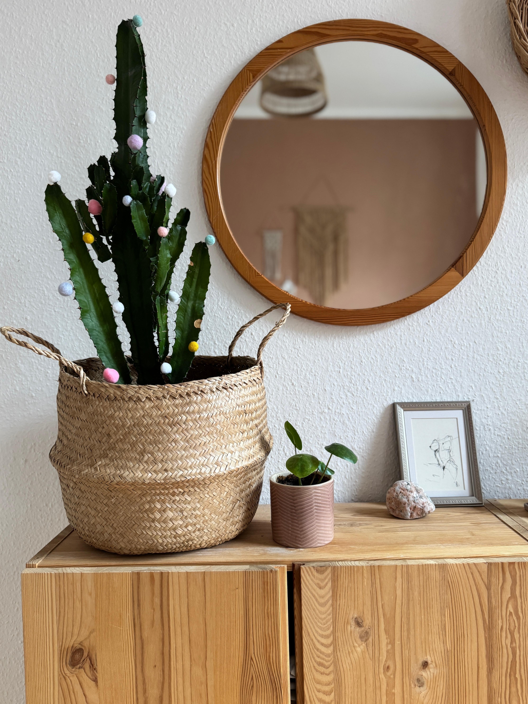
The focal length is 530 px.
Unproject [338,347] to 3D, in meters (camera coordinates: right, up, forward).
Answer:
(0.16, 0.01, 1.12)

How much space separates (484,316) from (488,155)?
33cm

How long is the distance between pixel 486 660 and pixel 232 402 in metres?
0.55

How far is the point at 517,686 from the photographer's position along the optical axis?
0.80 metres

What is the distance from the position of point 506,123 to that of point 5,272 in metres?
1.08

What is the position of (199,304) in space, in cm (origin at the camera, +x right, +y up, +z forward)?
(-11, 8, 90)

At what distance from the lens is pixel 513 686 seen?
0.80 meters

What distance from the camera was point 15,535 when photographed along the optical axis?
1.11m

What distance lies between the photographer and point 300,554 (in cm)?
83

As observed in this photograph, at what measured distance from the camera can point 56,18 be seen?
3.52 feet

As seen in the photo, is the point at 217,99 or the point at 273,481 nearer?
the point at 273,481

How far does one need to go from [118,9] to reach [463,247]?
852mm

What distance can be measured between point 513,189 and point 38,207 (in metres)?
0.98

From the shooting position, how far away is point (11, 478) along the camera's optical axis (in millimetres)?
1108

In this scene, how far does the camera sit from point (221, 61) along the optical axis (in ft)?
3.52

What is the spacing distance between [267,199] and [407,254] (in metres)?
0.31

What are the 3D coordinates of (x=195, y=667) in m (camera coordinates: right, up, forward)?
(-0.10, -0.47, 0.78)

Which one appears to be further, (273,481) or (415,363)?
(415,363)

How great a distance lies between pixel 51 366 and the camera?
43.5 inches

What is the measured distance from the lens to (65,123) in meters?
1.08
